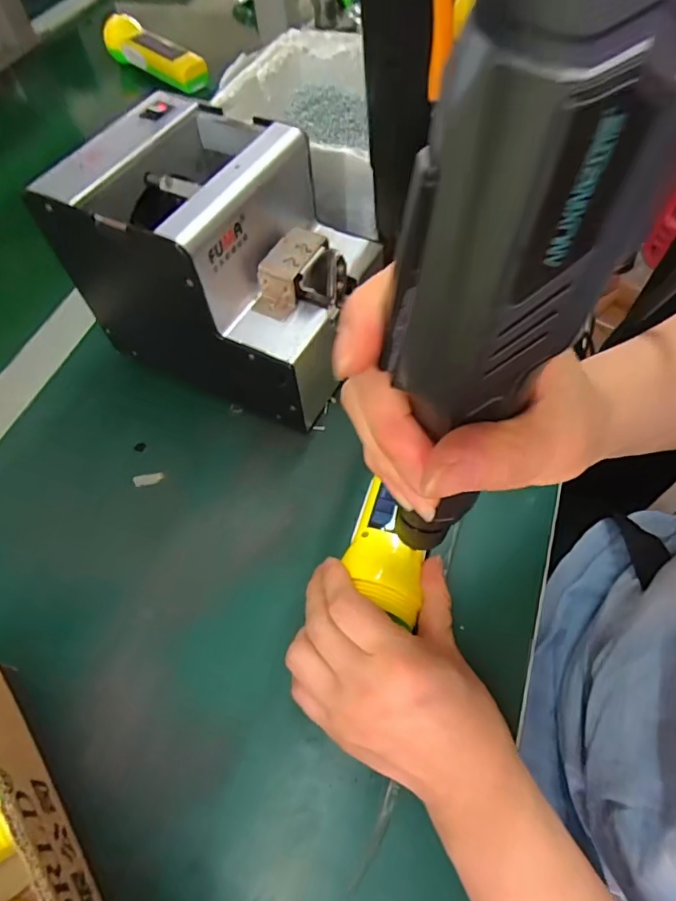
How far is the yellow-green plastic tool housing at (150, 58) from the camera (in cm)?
67.8
